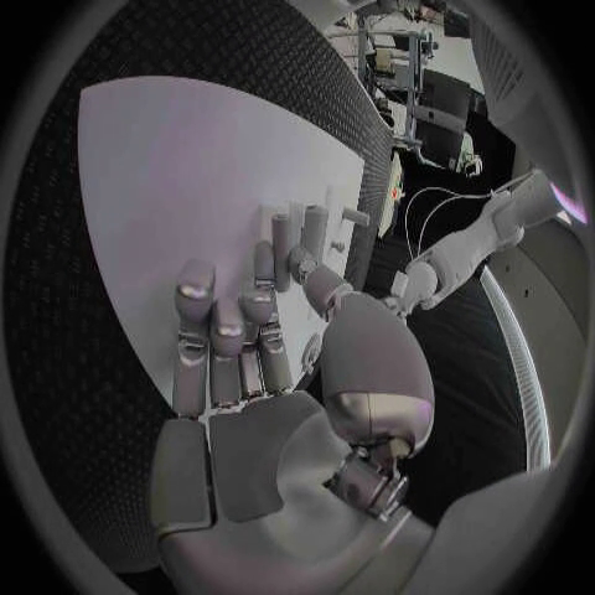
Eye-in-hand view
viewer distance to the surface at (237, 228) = 115 mm
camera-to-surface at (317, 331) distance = 353 mm
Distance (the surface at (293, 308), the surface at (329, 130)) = 195 mm
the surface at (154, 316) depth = 81 mm
